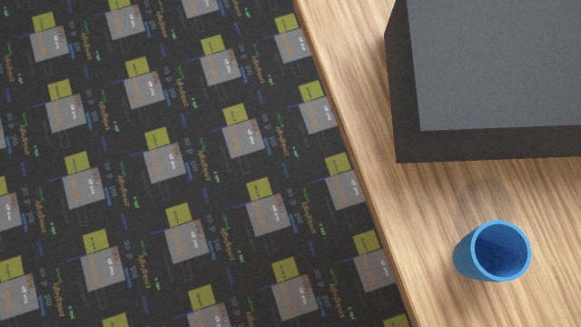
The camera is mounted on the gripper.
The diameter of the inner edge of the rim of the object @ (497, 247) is 4 centimetres.
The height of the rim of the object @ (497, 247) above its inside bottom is 6 centimetres.
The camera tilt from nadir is 15°.
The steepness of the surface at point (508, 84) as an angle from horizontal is 0°.
